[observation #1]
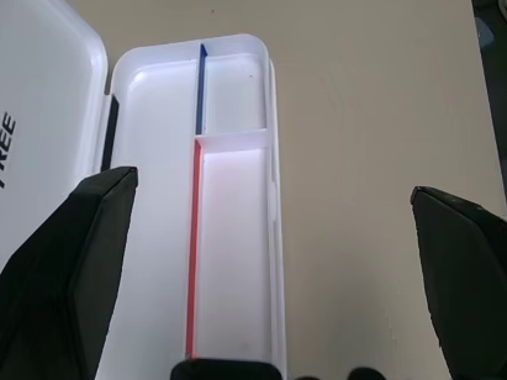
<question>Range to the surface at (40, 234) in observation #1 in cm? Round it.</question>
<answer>~9 cm</answer>
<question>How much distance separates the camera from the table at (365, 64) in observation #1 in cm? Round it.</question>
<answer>~25 cm</answer>
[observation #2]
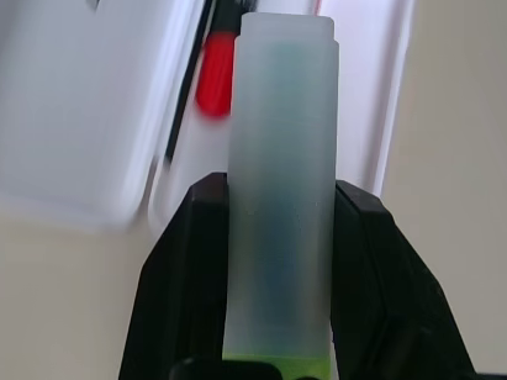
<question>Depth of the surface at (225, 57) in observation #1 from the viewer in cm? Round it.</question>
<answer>~26 cm</answer>
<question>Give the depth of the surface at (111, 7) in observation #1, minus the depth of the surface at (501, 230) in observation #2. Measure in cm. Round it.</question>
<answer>12 cm</answer>
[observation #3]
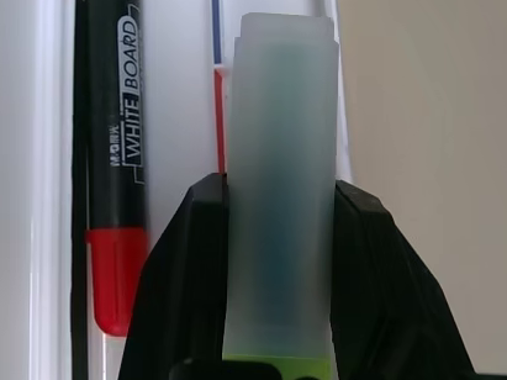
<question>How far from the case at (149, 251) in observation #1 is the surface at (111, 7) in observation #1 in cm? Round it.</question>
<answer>~17 cm</answer>
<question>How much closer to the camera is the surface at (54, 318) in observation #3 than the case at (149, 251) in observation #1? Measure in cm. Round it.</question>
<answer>8 cm</answer>
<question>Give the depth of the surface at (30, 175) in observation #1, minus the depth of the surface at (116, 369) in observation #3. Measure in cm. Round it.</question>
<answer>5 cm</answer>
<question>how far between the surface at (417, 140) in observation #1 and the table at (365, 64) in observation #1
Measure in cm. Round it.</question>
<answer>~5 cm</answer>
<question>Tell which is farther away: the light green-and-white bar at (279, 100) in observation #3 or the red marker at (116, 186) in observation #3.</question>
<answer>the red marker</answer>
